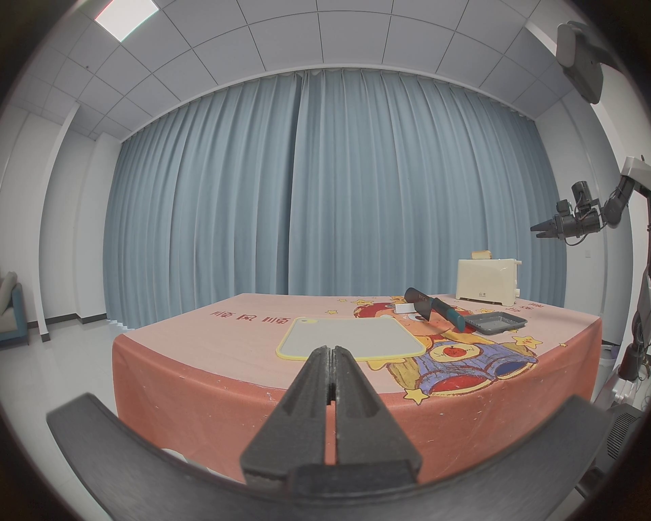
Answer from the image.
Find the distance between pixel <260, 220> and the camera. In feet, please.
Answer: Its depth is about 4.2 ft.
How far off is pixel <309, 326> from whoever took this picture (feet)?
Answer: Roughly 1.3 ft.
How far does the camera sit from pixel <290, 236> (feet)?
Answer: It's 4.0 ft away.
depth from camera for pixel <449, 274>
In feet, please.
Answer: Estimated at 3.9 ft.
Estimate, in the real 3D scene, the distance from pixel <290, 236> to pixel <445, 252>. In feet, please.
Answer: That's roughly 3.8 ft.
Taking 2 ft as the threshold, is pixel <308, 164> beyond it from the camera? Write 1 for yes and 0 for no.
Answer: 1
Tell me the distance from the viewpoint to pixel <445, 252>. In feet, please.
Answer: Depth: 3.9 ft.
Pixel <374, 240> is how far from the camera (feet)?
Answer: 4.0 ft from the camera.
